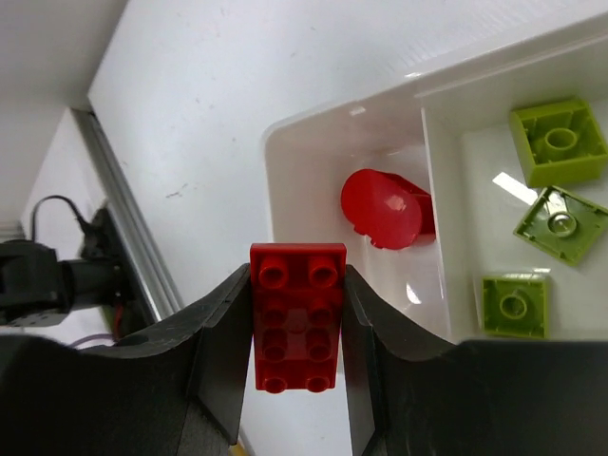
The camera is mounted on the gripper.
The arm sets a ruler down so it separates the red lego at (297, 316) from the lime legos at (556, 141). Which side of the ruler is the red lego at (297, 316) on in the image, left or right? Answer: left
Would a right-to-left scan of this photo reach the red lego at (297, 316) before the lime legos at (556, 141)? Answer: no
